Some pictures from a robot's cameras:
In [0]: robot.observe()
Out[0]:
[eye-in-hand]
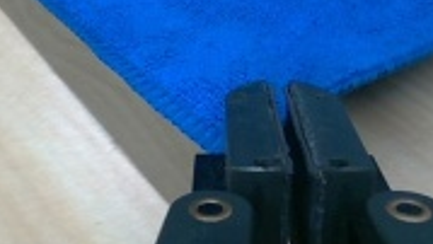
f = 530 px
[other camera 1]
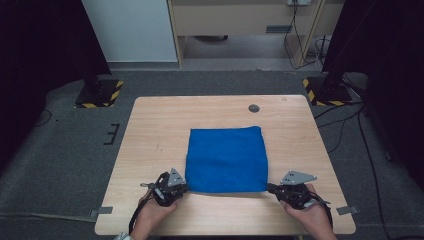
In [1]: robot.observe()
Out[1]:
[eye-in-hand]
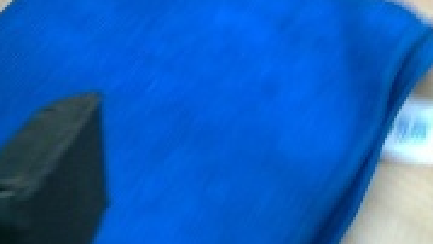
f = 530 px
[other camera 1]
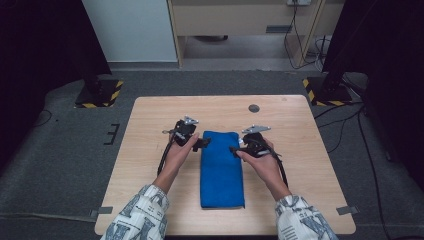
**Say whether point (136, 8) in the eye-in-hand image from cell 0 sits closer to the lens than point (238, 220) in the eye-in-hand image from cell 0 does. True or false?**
False

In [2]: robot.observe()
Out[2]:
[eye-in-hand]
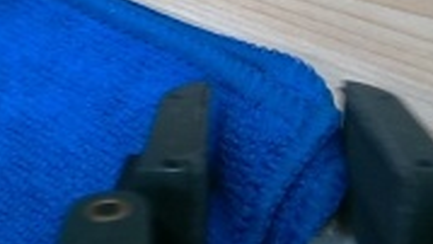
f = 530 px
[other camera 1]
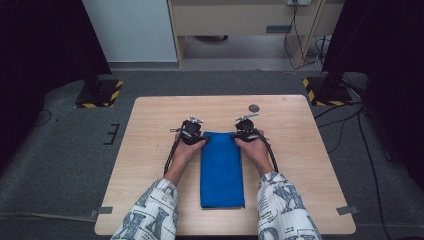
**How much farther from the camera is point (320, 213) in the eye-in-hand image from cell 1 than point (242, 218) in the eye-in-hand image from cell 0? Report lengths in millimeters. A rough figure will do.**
83 millimeters

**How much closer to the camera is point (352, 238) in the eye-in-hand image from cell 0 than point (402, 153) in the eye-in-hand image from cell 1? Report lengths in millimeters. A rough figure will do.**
90 millimeters

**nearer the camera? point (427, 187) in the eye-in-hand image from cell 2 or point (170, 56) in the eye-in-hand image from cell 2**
Point (427, 187) in the eye-in-hand image from cell 2

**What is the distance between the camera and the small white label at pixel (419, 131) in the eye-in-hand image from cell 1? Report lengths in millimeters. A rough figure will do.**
About 169 millimeters

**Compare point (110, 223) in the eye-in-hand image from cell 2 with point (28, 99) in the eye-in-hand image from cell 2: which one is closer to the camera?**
Point (110, 223) in the eye-in-hand image from cell 2

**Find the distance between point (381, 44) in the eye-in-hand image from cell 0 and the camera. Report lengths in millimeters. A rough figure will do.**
About 160 millimeters

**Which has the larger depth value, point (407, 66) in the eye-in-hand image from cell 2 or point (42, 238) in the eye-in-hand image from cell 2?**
Point (407, 66) in the eye-in-hand image from cell 2

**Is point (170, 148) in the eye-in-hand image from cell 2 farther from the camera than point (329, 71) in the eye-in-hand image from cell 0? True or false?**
False

